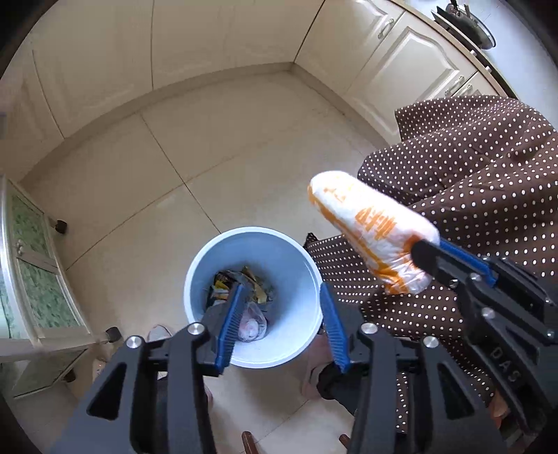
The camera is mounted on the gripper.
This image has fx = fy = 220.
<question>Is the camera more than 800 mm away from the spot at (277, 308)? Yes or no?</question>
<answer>no</answer>
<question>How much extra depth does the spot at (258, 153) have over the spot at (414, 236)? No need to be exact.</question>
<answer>661 mm</answer>
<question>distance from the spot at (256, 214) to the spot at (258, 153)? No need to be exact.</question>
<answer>260 mm</answer>
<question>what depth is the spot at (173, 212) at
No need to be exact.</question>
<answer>602 mm</answer>
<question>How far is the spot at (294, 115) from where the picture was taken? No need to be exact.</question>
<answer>928 mm</answer>
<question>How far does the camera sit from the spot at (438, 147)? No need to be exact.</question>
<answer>224 mm</answer>
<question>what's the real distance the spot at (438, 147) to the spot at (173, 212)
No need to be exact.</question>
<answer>671 mm</answer>
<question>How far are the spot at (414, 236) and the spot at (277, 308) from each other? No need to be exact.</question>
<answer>483 mm</answer>
